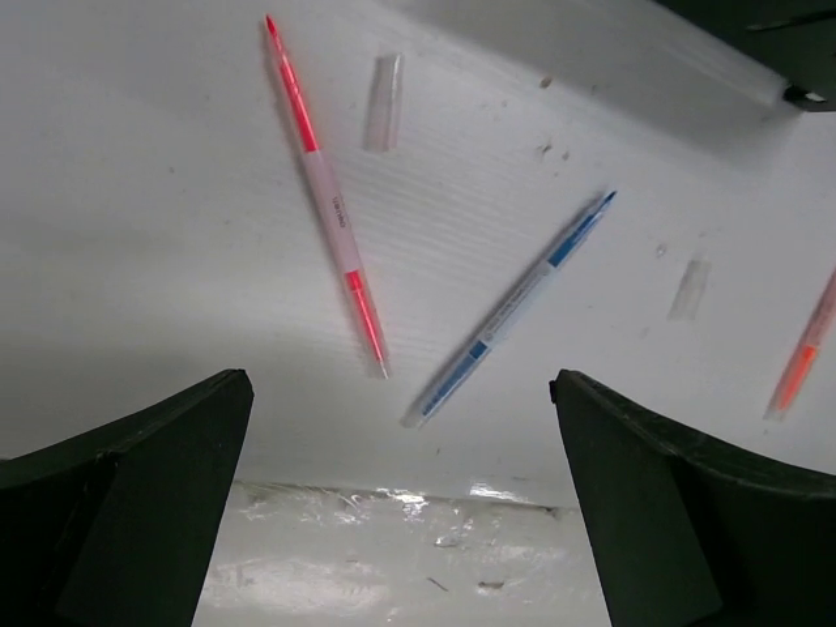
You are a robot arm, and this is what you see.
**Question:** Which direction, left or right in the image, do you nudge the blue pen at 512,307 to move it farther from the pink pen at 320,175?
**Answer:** right

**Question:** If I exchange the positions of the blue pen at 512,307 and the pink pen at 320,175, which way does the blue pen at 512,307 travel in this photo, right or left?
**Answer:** left

